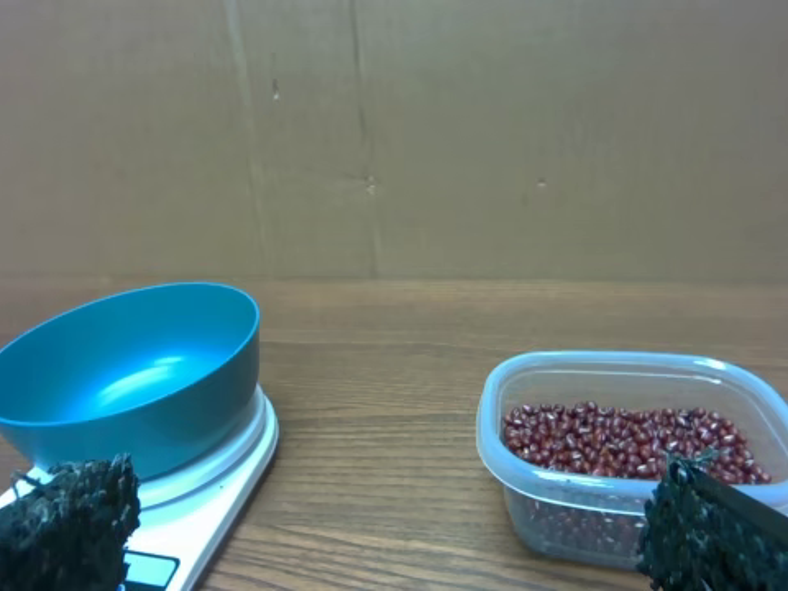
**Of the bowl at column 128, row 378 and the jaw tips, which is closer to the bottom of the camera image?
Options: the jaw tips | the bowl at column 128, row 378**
the jaw tips

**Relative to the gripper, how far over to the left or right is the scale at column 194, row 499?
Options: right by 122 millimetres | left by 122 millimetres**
left by 122 millimetres

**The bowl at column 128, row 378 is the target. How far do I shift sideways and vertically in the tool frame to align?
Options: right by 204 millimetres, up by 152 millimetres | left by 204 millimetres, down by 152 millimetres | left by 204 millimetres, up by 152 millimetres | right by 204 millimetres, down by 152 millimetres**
left by 204 millimetres, down by 152 millimetres

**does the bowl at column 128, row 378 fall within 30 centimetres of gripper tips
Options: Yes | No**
No

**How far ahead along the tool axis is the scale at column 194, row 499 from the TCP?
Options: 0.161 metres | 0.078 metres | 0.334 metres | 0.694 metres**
0.161 metres

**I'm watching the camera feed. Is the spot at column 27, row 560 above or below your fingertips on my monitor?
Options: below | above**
below

